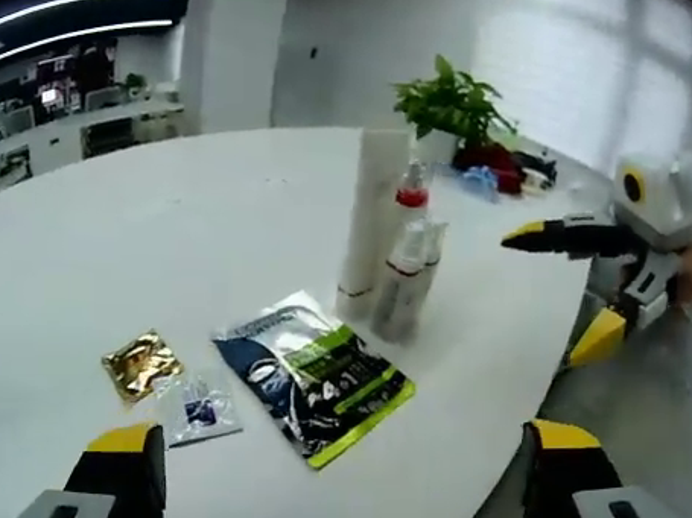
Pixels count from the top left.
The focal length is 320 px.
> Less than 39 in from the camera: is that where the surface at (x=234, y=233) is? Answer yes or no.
Yes
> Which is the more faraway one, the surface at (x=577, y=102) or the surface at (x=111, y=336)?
The surface at (x=577, y=102)
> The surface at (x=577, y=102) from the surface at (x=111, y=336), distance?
Approximately 98.8 in
